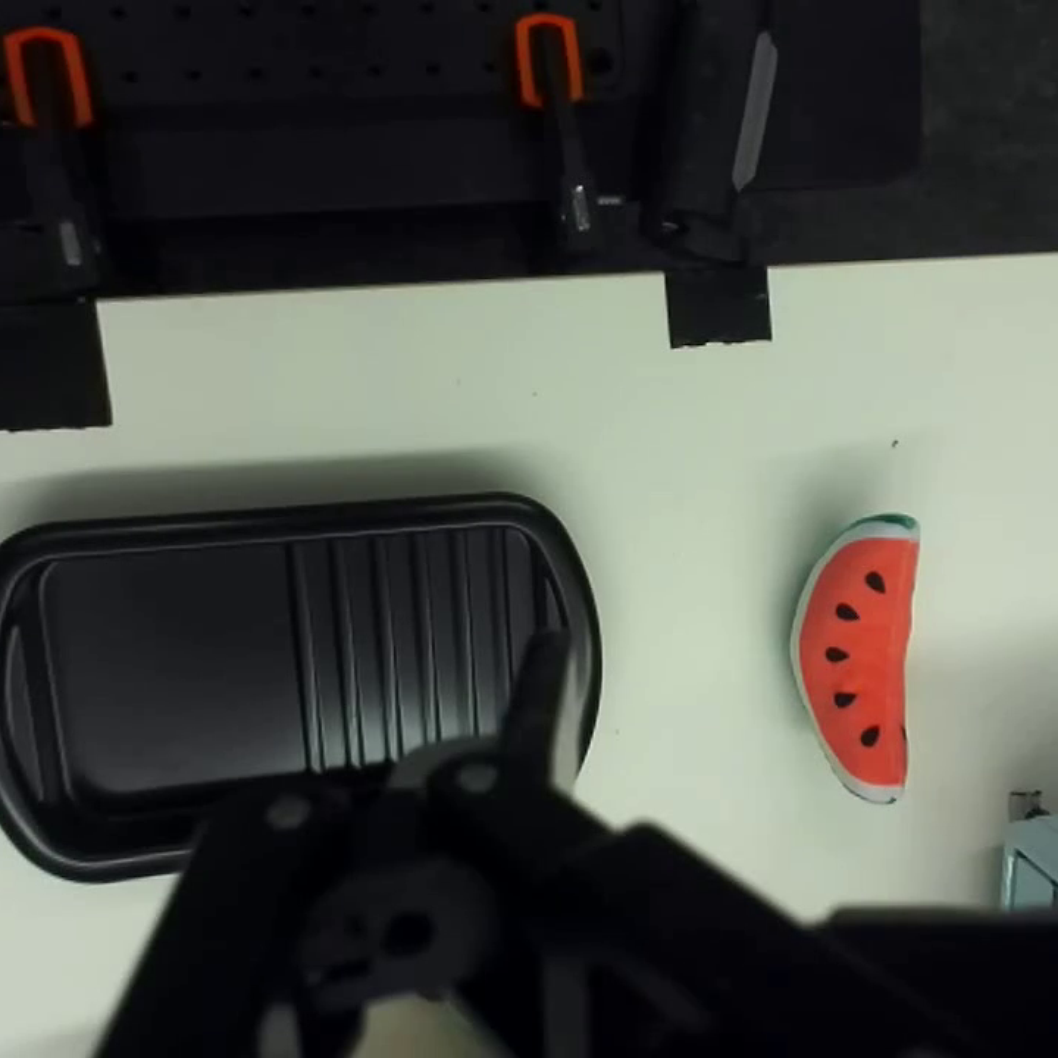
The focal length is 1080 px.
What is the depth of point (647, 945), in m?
0.08
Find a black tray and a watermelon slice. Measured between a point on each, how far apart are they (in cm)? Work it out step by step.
Black tray: at (209, 651), depth ≈ 46.9 cm
Watermelon slice: at (855, 600), depth ≈ 49.5 cm
Difference across the image ≈ 28.7 cm
Depth difference = 49.5 - 46.9 = 2.6 cm
Distance = √(difference across the image² + depth difference²) = √(28.7² + 2.6²) = 28.8 cm
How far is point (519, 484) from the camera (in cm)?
49.4
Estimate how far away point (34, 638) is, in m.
0.45
